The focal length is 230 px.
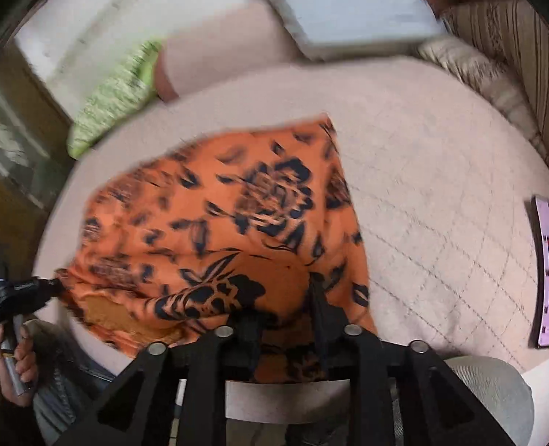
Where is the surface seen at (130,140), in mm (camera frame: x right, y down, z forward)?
(-413, -241, 514)

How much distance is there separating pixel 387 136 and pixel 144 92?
748mm

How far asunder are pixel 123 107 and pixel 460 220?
915 millimetres

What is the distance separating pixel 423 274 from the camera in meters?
0.15

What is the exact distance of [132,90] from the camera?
546mm

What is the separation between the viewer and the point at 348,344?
0.07m

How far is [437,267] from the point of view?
148 millimetres

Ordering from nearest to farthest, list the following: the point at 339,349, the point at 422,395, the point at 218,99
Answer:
the point at 422,395, the point at 339,349, the point at 218,99

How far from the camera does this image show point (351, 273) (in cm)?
15.0

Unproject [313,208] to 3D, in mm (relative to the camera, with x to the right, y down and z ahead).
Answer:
(29, -11, 162)

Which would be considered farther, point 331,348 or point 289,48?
point 289,48

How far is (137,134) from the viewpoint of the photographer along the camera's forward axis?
0.51m

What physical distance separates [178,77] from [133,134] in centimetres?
21.8

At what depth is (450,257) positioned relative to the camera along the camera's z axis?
14.7 cm

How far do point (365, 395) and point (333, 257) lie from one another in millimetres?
113

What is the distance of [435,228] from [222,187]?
0.20m

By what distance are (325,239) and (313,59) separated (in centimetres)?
43.8

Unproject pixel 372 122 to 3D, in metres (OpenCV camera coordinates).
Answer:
(0.136, -0.141, 0.268)

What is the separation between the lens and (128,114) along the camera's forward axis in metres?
0.60

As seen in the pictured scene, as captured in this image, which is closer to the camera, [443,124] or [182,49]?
[443,124]

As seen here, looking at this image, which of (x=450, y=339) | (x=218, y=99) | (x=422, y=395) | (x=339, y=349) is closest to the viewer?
(x=422, y=395)

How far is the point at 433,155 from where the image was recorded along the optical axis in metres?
0.20
